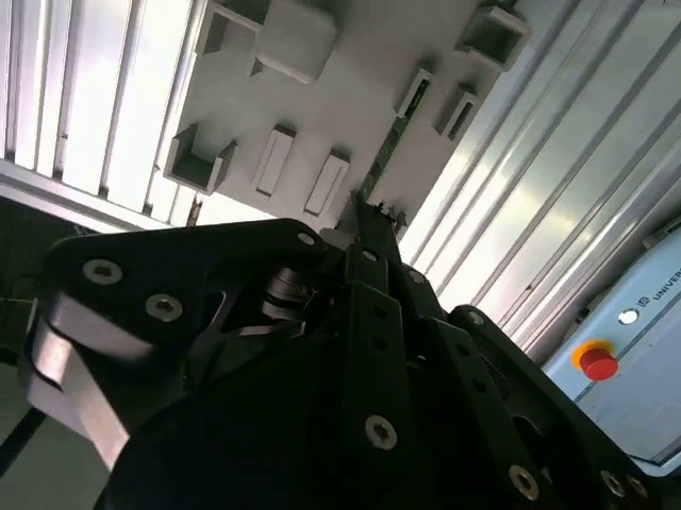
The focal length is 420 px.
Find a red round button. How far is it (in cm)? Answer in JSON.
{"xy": [599, 366], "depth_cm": 37.2}
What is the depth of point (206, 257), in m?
0.089
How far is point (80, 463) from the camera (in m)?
1.469
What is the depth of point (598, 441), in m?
0.089
